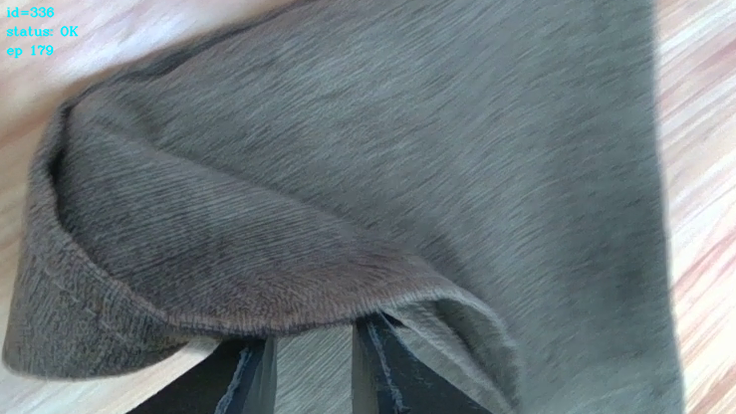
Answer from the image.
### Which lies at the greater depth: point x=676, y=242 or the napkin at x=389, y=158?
Point x=676, y=242

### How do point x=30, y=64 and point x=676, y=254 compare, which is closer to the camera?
Point x=30, y=64

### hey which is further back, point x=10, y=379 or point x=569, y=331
Point x=569, y=331

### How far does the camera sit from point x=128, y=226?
137 millimetres

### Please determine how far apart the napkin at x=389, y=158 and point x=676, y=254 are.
170 millimetres

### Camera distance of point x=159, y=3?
135 millimetres

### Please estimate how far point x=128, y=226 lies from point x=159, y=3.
48 millimetres

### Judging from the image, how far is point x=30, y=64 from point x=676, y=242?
259 millimetres

